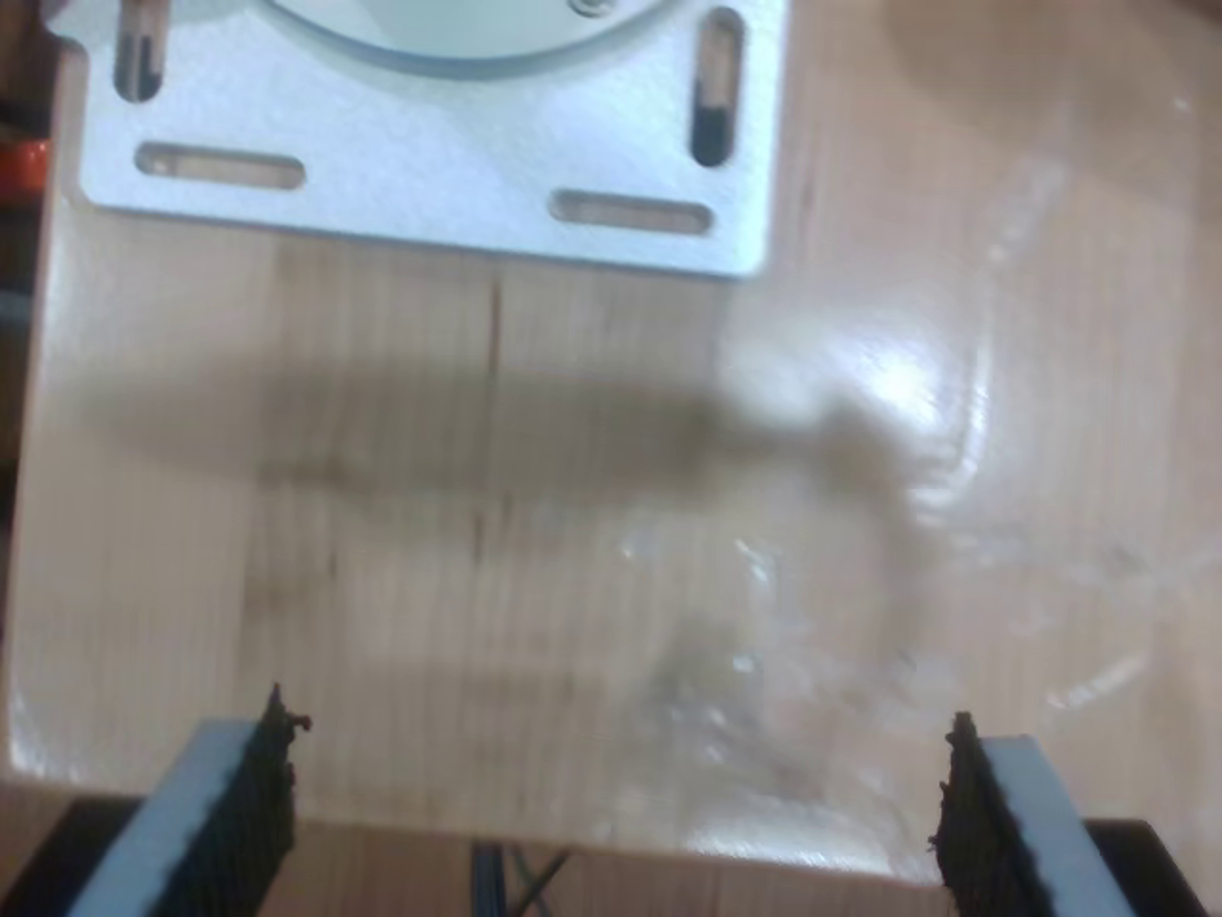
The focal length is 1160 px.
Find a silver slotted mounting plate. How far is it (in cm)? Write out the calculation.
Location: (442, 172)
Edges: (81, 139), (776, 139)
Apparent size = 776 - 81 = 695 px
True size ≈ 12.7 cm
Distance from the camera = focal length * true size / apparent size = 1160 * 12.7 / 695 = 21.2 cm
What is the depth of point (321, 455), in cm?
22.1
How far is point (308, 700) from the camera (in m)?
0.223
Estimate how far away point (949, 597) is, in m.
0.226
